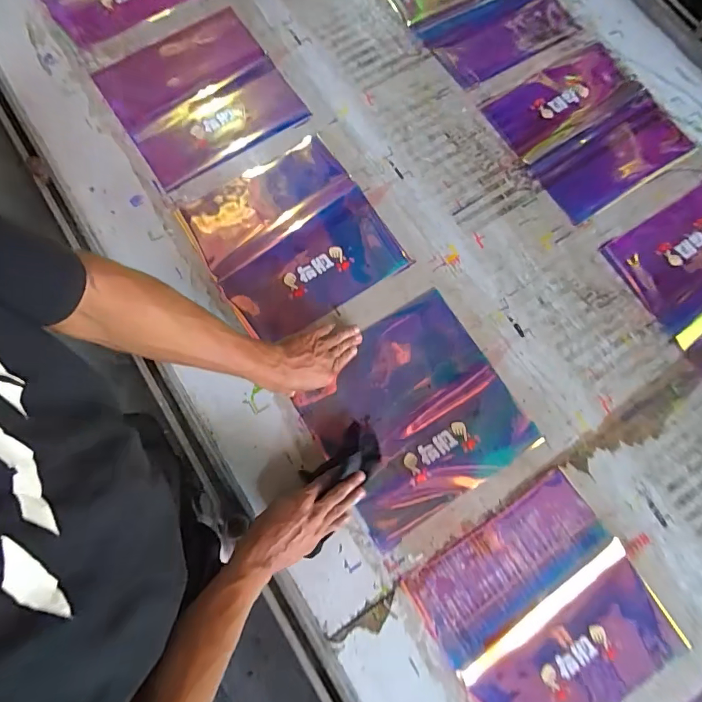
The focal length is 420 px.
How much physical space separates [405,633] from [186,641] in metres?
0.329

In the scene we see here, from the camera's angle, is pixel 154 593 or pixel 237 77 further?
pixel 237 77

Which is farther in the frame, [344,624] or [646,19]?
[646,19]

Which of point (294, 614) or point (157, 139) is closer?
point (294, 614)

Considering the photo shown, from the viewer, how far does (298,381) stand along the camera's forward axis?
22.35 inches

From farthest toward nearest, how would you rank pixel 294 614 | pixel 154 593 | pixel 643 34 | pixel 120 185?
pixel 643 34
pixel 120 185
pixel 294 614
pixel 154 593

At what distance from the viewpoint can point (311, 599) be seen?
60.7 centimetres

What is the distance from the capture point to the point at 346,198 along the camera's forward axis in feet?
2.422

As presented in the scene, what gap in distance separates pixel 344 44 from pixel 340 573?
3.085 feet

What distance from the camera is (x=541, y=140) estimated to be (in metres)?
0.756

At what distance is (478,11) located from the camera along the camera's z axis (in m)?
0.824

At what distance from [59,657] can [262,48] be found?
939mm

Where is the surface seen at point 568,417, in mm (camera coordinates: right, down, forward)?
(342, 104, 653)

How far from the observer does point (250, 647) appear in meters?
1.179

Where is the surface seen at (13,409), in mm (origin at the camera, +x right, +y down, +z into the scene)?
(-217, 38, 276)

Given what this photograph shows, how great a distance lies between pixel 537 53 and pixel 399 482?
0.861 m

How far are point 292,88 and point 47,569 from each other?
824mm

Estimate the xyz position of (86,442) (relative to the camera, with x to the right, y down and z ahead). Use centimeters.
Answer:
(-20.8, 7.2, 33.5)

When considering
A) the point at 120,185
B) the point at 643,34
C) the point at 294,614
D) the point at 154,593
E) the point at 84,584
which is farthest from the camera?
the point at 643,34

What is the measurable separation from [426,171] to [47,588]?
0.755m

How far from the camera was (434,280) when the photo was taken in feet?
2.311

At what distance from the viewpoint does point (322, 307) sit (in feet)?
2.291

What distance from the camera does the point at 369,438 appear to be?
2.115ft
